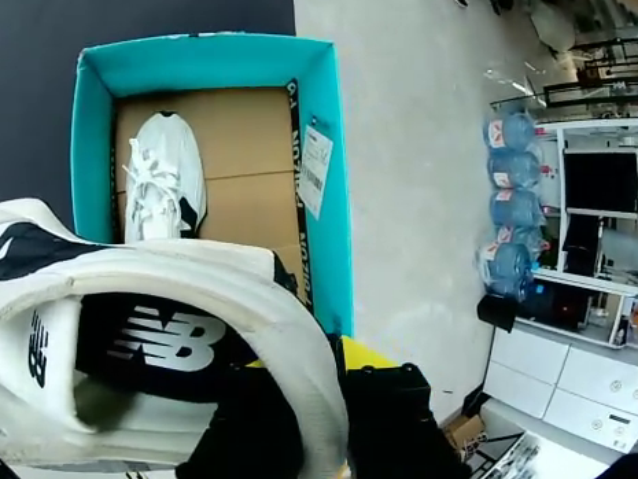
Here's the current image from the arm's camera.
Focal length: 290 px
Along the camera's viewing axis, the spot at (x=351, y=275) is 0.33m out.
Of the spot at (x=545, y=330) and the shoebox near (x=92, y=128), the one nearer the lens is the shoebox near (x=92, y=128).
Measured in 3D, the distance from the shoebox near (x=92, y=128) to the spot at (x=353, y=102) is 1.30m.
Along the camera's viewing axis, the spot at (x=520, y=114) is 1.61m out.
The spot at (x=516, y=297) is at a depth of 1.81m.
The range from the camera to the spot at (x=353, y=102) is 1.32m.
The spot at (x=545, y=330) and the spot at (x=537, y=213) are 1.03m apart.
